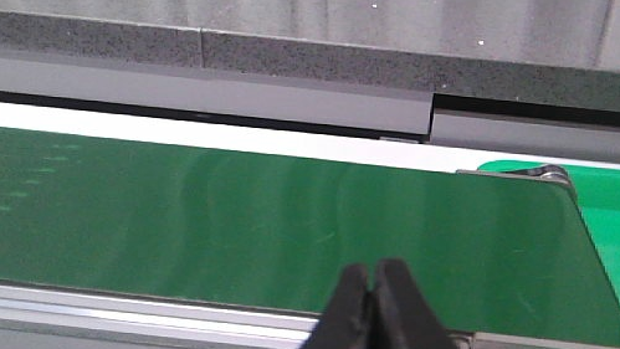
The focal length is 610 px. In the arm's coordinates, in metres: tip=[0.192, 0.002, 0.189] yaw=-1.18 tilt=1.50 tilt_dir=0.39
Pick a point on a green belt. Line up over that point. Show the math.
Green belt: at (276, 225)
Where the gripper would land: below the image
Offset right in the image ≈ -0.055 m
Offset up in the image ≈ 0.195 m
Image right, in the arm's axes = (cos(yaw), sin(yaw)) = (cos(-1.18), sin(-1.18)) = (0.381, -0.925)
Image up, in the arm's axes = (-sin(yaw), cos(yaw)) = (0.925, 0.381)
Move = offset right × image right + offset up × image up = -0.055 × (0.381, -0.925) + 0.195 × (0.925, 0.381) = (0.159, 0.125) m
New position = tip + move = (0.192, 0.002) + (0.159, 0.125) = (0.351, 0.127) m
Distance to move = √(0.159² + 0.125²) = 0.202 m
Lined up already (within 0.02 m)? 0.202 ≥ 0.02, so no
